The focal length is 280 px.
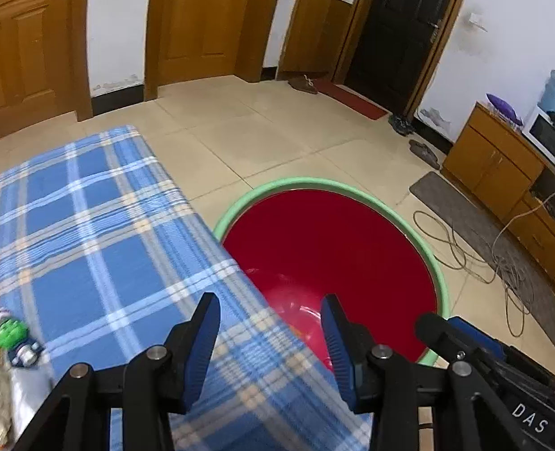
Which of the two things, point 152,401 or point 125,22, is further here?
point 125,22

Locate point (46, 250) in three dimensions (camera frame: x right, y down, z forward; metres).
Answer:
(-0.188, 0.019, 0.165)

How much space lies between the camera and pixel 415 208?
4.256 ft

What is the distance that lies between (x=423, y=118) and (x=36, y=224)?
100.50 inches

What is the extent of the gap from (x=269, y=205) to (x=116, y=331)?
20.4 centimetres

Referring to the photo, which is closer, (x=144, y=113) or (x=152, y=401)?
(x=152, y=401)

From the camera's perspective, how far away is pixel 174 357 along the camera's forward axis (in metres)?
0.074

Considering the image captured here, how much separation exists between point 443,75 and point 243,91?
162.9 cm

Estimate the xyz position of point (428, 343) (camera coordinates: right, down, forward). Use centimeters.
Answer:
(8.9, 6.9, 13.3)

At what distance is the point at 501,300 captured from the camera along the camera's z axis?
982 millimetres

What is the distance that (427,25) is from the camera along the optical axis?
1640 mm

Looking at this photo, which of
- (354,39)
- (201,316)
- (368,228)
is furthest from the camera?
(354,39)

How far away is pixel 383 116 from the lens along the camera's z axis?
2157mm

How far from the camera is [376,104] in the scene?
237.2 centimetres

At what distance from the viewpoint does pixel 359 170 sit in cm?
140.8

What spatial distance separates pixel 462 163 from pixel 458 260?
0.770 meters

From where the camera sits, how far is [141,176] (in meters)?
0.244

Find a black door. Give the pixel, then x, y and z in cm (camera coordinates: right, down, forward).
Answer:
(407, 14), at (116.9, -189.3, 171.8)
